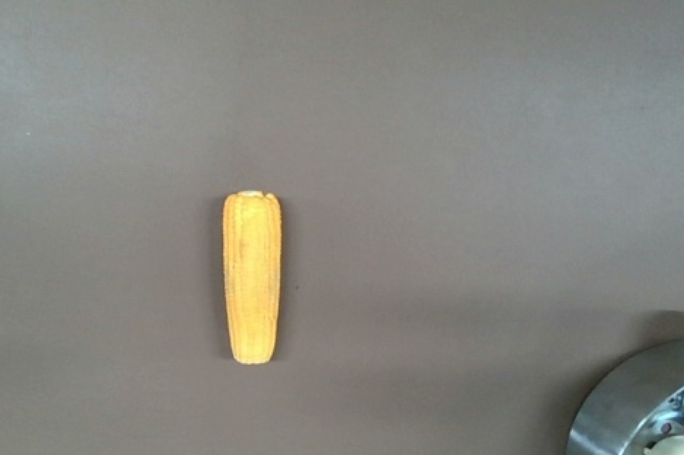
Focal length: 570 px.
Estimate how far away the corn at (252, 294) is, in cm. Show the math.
Real size: about 15.4 cm
Opposite edges: (252, 191), (252, 363)
Size in the image = 363 - 191 = 172 px
Distance from the camera = focal length * real size / size in the image = 570 * 15.4 / 172 = 51.0 cm
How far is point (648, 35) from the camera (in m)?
0.51
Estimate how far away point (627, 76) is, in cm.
51.0
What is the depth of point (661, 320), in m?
0.56
